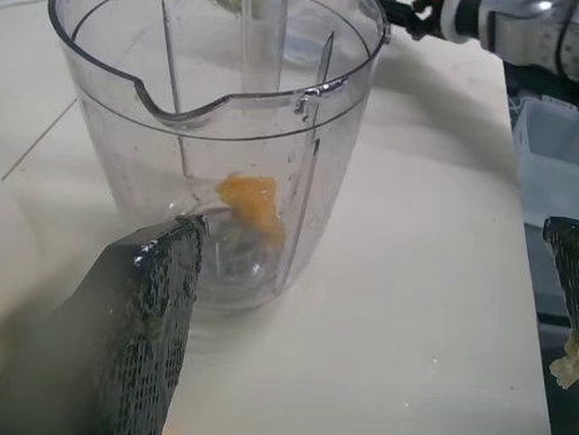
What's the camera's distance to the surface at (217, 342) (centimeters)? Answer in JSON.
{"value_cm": 29.3}
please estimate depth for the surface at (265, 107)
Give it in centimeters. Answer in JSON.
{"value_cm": 15.5}
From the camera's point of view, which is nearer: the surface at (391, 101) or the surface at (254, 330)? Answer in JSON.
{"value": "surface at (254, 330)"}
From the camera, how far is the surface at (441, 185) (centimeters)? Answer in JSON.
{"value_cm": 39.5}
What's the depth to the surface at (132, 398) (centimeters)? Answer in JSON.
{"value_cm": 6.6}
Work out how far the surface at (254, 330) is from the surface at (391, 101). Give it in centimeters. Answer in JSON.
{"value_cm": 27.1}
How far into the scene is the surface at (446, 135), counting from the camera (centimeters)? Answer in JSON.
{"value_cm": 43.7}
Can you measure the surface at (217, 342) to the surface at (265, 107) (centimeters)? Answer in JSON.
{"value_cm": 17.8}
